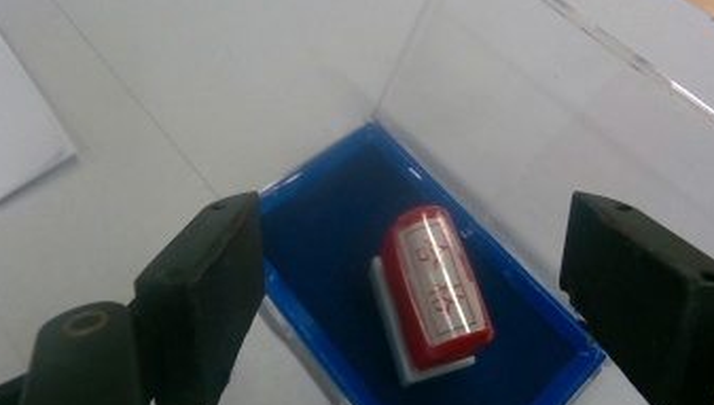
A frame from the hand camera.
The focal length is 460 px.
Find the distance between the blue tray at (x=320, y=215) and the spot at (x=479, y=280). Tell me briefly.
The distance is about 6.7 centimeters.

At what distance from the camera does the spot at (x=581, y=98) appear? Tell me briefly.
24.0 centimeters, roughly.

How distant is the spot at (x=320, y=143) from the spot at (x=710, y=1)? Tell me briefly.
30.4 centimeters or so.

